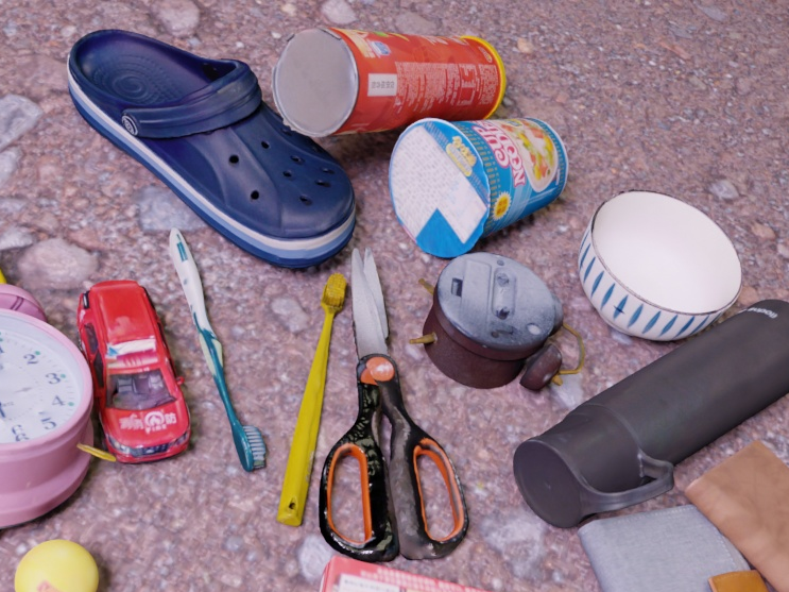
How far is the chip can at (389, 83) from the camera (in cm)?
70.8
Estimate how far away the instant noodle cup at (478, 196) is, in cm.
71.9
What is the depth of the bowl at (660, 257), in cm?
71.1
